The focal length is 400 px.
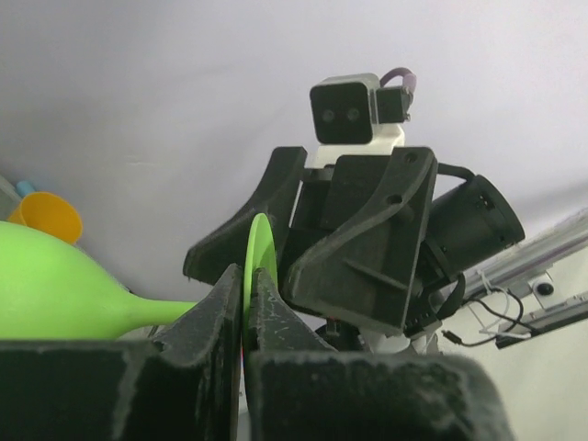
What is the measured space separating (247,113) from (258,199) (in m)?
0.438

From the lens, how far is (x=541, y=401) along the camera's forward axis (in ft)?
3.661

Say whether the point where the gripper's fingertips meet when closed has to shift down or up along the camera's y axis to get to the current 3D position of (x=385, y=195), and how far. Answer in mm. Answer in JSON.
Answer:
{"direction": "up", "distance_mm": 31}

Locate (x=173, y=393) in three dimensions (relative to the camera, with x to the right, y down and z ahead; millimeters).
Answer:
(-14, 20, 44)

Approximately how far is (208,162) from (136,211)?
0.569ft

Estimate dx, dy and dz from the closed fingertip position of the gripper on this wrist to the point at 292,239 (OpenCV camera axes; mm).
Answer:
(15, -7, 96)

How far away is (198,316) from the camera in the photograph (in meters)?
0.091

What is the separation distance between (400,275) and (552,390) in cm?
118.3

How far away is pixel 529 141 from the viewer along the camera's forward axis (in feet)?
2.084

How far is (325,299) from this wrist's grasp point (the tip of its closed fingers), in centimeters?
3.2

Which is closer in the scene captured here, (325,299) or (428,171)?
(325,299)

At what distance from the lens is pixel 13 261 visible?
0.431 ft

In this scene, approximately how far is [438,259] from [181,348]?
24.8 centimetres

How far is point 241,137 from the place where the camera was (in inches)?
25.41

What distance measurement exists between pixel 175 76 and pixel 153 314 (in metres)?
0.546

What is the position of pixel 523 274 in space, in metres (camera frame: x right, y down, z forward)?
(0.389, 0.092, 0.699)

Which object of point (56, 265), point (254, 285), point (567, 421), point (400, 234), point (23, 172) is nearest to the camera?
point (254, 285)

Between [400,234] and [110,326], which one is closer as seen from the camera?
[110,326]

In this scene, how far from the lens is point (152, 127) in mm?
642

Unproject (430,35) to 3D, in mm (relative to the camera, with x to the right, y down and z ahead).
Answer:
(192, -262, 575)

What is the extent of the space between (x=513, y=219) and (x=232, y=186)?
483 mm

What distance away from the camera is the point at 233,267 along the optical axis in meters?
0.135

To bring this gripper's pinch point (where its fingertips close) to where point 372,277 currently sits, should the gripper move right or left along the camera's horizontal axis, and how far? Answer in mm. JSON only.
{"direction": "right", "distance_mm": 53}

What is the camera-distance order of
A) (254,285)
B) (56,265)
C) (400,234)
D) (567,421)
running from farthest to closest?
1. (567,421)
2. (400,234)
3. (56,265)
4. (254,285)

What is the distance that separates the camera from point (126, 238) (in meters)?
0.740

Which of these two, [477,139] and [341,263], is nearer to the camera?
[341,263]

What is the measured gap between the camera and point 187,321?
3.49 inches
